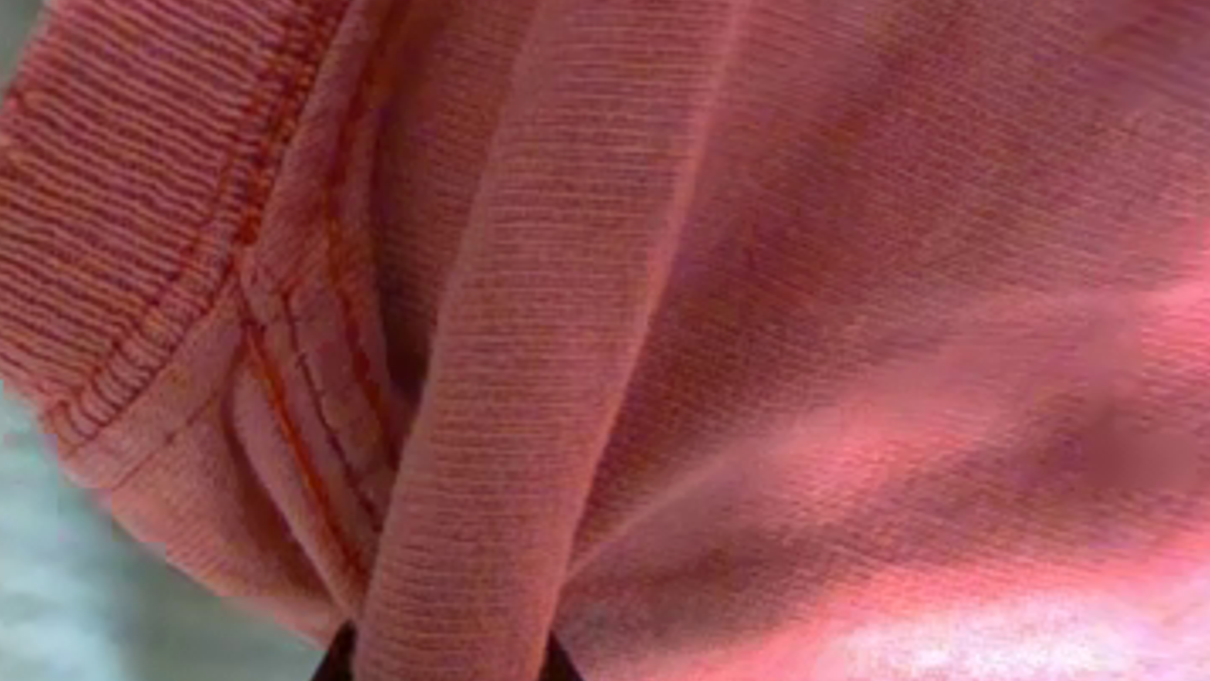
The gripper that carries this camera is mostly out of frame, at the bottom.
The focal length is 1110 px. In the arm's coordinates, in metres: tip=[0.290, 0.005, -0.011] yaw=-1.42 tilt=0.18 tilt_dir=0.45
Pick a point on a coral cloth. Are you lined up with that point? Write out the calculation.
Coral cloth: at (472, 655)
Going straight down, the gripper lands at: (435, 674)
Gap right in the picture: about 0.004 m
Gap up in the picture: about 0.013 m
Picture right, in the arm's axes = (cos(yaw), sin(yaw)) = (cos(-1.42), sin(-1.42)) = (0.150, -0.989)
Picture up, in the arm's axes = (-sin(yaw), cos(yaw)) = (0.989, 0.150)
Move = gap right * picture right + gap up * picture up = 0.004 * (0.150, -0.989) + 0.013 * (0.989, 0.150) = (0.013, -0.002) m
Goal = tip + move = (0.290, 0.005) + (0.013, -0.002) = (0.303, 0.003) m
Distance to move = sqrt(0.013^2 + (-0.002)^2) = 0.013 m
Lined up (within 0.02 m)? 0.013 < 0.02, so yes
